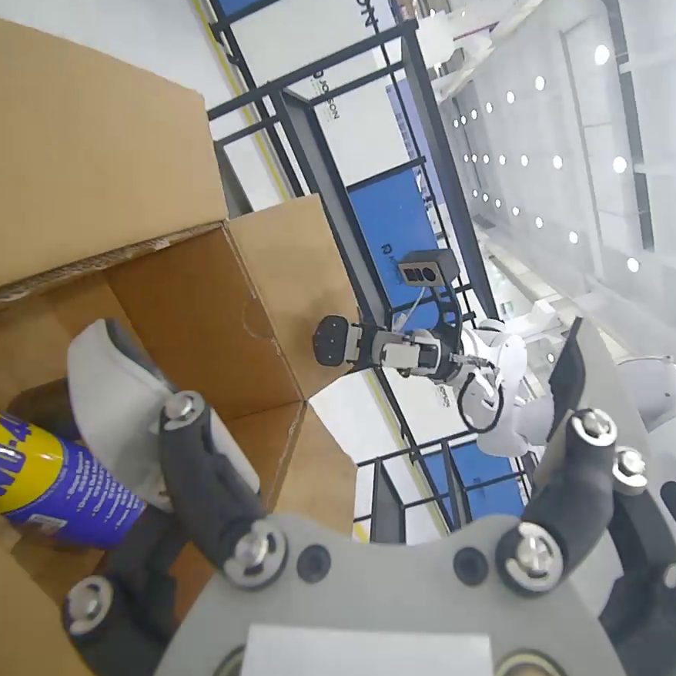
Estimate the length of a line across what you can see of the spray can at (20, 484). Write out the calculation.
True span ≈ 5.4 cm
Endpoints: (6, 518), (45, 430)
Apparent span = sqrt((45 - 6)^2 + (518 - 430)^2) = 96 px
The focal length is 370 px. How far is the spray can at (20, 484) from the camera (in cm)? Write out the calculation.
Distance from the camera = focal length * true span / apparent span = 370 * 5.4 / 96 = 20.8 cm
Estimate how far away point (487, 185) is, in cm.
687.3
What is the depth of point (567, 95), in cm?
503.0
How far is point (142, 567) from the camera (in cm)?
7.5
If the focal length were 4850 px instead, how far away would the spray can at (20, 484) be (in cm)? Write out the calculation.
Distance from the camera = focal length * true span / apparent span = 4850 * 5.4 / 96 = 272.8 cm
